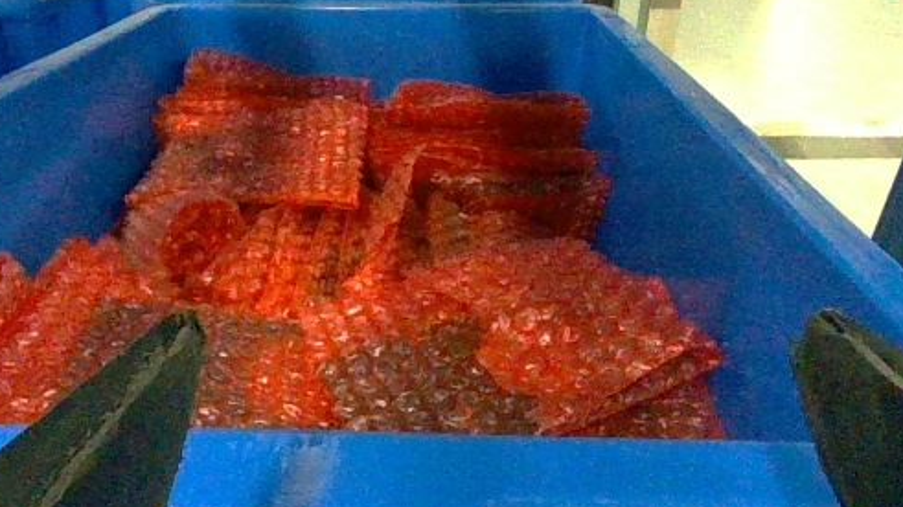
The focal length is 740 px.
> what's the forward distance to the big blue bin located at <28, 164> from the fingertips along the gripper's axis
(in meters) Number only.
0.238
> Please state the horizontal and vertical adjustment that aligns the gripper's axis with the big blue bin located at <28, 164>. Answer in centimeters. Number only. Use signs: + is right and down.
-21.2, 11.5
